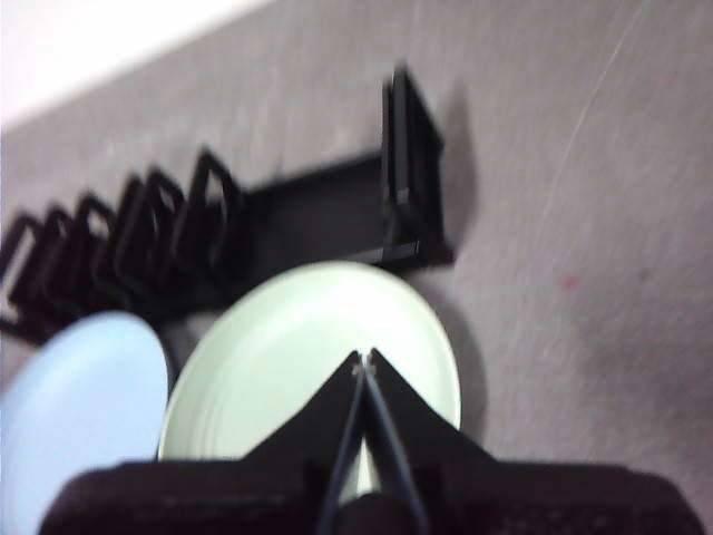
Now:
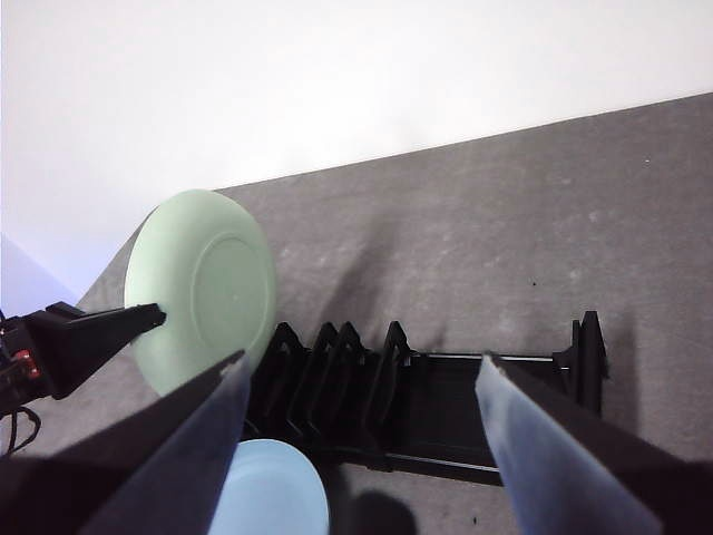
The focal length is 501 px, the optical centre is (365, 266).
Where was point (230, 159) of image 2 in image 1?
[32, 66]
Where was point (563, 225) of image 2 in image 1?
[390, 30]
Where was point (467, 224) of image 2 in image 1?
[295, 59]
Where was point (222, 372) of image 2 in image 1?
on the gripper
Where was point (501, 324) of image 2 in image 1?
[338, 140]
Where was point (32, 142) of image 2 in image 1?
out of view
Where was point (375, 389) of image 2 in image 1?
[187, 215]
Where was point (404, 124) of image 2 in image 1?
out of view
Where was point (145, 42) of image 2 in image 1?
out of view
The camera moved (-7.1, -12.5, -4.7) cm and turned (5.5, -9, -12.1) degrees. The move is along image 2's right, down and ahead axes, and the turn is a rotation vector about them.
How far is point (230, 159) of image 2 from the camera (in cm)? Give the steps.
In image 1: (32, 66)
Lens distortion: small
Without the rotation = (32, 66) rotated by (-5.5, 9, 12.1) degrees = (182, 83)
Disparity in y = 83 - 159 = -76 px
Pixels from centre = 83 - 266 = -183 px
Depth = (focal length × move down - pixels from centre × move ahead) / disparity = (501 × (-12.5) - (-183) × (-4.7)) / (-76) = (-6262.5 - 860.1) / (-76) = -7122.6 / (-76) = 93.7 cm
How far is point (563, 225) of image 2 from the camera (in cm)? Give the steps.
In image 1: (390, 30)
Lens distortion: small
Without the rotation = (390, 30) rotated by (-5.5, 9, 12.1) degrees = (511, 99)
Disparity in y = 99 - 225 = -126 px
Pixels from centre = 99 - 266 = -167 px
Depth = (focal length × move down - pixels from centre × move ahead) / disparity = (501 × (-12.5) - (-167) × (-4.7)) / (-126) = (-6262.5 - 784.9) / (-126) = -7047.4 / (-126) = 55.9 cm
